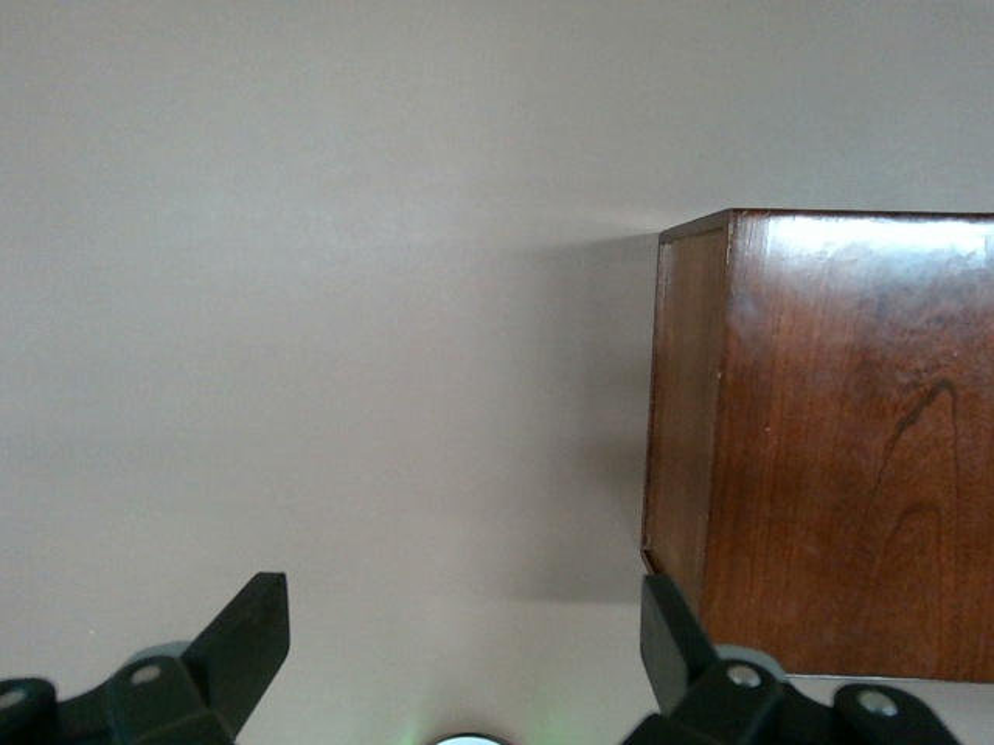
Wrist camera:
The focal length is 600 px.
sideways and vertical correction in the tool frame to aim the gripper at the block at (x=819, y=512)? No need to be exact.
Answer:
9 inches to the right, 2 inches down
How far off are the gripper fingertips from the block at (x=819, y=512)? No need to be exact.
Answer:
Around 14 inches
